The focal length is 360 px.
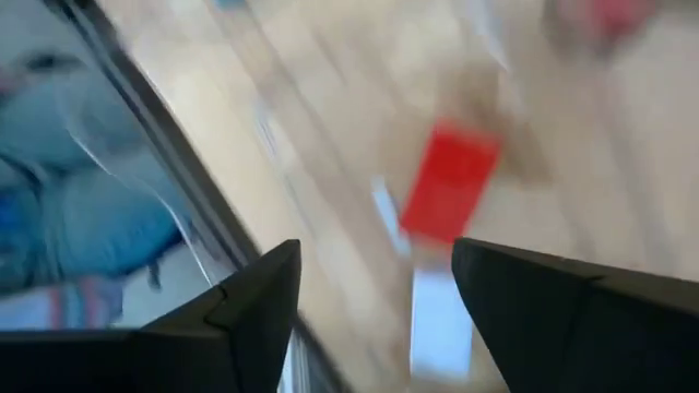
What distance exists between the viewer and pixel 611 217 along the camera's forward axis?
180 millimetres

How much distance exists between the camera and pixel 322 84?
0.207m

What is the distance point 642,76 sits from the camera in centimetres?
16.1

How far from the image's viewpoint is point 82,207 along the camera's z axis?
611 millimetres

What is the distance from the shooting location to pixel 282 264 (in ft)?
0.280

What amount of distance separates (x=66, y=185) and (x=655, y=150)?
762 millimetres

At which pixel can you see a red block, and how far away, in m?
[450,181], 0.181 m

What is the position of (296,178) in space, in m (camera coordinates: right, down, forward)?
(-0.033, -0.012, 0.229)

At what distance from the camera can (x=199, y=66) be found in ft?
0.752

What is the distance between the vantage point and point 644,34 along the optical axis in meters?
0.157

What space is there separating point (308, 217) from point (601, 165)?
16.6cm

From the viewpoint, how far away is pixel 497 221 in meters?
0.198

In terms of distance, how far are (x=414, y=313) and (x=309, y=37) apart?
0.175 metres

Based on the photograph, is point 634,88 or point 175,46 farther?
point 175,46

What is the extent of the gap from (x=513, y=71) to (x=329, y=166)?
0.369ft

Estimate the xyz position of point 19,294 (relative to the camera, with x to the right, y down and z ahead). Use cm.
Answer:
(-56.4, 16.7, 60.5)

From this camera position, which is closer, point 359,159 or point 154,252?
point 359,159

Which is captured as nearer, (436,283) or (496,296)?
(496,296)
